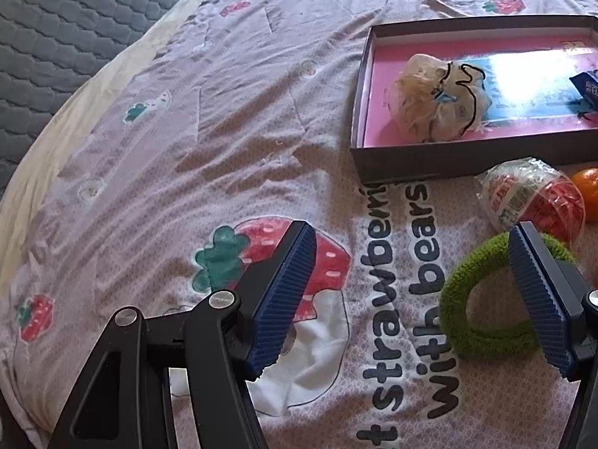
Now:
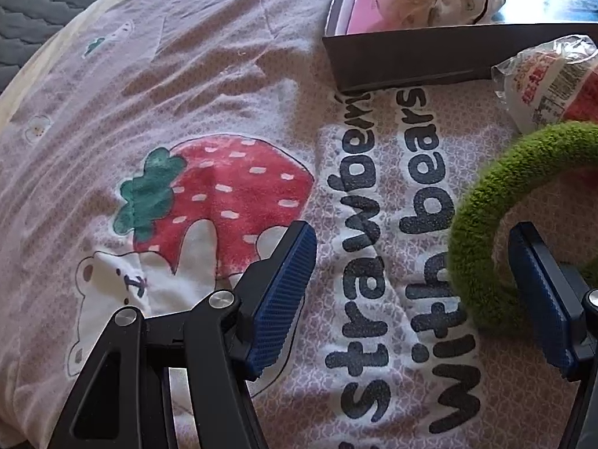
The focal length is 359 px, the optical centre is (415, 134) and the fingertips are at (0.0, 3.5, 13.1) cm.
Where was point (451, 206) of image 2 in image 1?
[442, 277]
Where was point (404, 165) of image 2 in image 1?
[412, 248]
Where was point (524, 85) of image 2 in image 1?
[493, 198]
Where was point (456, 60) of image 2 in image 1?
[448, 166]
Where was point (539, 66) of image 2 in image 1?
[503, 186]
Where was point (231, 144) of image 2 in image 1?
[283, 225]
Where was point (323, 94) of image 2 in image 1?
[349, 187]
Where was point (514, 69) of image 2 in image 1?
[487, 183]
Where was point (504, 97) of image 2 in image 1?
[481, 199]
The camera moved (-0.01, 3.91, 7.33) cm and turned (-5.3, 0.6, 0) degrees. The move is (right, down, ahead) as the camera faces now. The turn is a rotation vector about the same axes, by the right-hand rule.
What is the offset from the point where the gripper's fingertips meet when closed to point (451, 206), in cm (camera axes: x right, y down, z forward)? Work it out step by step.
Same point in image 1: (442, 277)
Lens distortion: too large to triangulate
Estimated depth ≈ 14.4 cm
Right of the camera = (x - centre x) × depth / focal length = (451 - 415) × 14.4 / 359 = 1.4 cm
Down from the camera = (y - centre y) × depth / focal length = (206 - 134) × 14.4 / 359 = 2.9 cm
From the fingertips = (right, down, depth) - fingertips = (1.4, 2.9, 14.4) - (0.0, 3.5, 13.1) = (1.4, -0.6, 1.3) cm
Between the fingers? maybe
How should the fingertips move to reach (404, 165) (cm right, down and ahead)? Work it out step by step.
Same point in image 1: (412, 248)
Lens distortion: too large to triangulate
Estimated depth ≈ 15.9 cm
Right of the camera = (x - centre x) × depth / focal length = (404 - 415) × 15.9 / 359 = -0.5 cm
Down from the camera = (y - centre y) × depth / focal length = (165 - 134) × 15.9 / 359 = 1.4 cm
From the fingertips = (right, down, depth) - fingertips = (-0.5, 1.4, 15.9) - (0.0, 3.5, 13.1) = (-0.5, -2.1, 2.8) cm
Between the fingers? no
